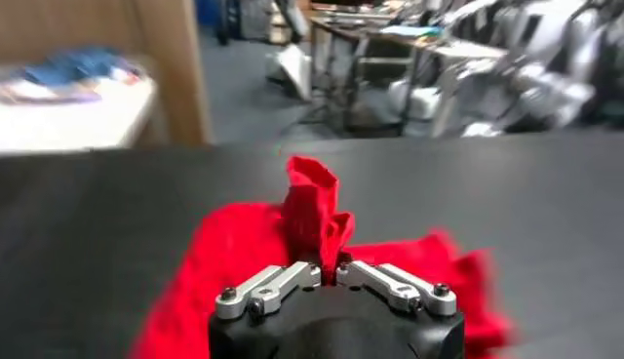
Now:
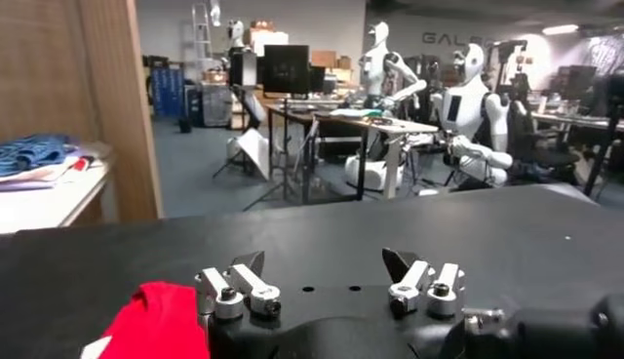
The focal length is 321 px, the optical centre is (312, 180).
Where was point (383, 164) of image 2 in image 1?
[433, 92]
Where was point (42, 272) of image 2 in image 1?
[108, 191]
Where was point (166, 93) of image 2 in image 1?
[203, 0]
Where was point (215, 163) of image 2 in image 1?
[254, 80]
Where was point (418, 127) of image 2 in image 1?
[481, 51]
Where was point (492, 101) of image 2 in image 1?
[580, 23]
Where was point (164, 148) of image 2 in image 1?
[203, 62]
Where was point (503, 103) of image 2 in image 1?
[594, 26]
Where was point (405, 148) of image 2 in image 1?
[460, 76]
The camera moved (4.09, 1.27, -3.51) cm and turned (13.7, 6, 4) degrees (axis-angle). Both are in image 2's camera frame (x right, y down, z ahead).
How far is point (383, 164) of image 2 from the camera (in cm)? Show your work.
In image 1: (433, 92)
Lens distortion: small
Corrected for the turn = (433, 92) rotated by (-13.7, -6, -4) degrees = (389, 166)
Parallax in x = 389 − 383 = 6 px, too small to triangulate
Depth ≈ 302.9 cm
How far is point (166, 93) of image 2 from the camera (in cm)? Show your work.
In image 1: (203, 0)
Lens distortion: small
Corrected for the turn = (203, 0) rotated by (-13.7, -6, -4) degrees = (167, 94)
Parallax in x = 167 − 166 = 1 px, too small to triangulate
Depth ≈ 650.5 cm
